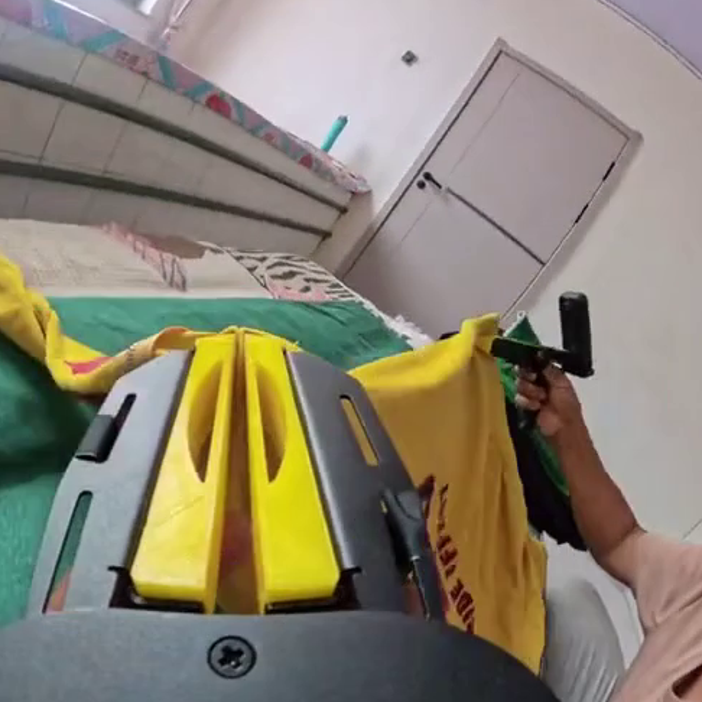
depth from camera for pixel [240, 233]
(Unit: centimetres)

190.4 centimetres.

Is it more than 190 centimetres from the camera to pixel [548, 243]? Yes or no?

Yes.

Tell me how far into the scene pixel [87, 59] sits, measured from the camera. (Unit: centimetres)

69.4 centimetres.

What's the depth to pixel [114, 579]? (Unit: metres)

0.054 metres.

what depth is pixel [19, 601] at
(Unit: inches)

6.3 inches.

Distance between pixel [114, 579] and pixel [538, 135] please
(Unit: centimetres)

305.7 centimetres.

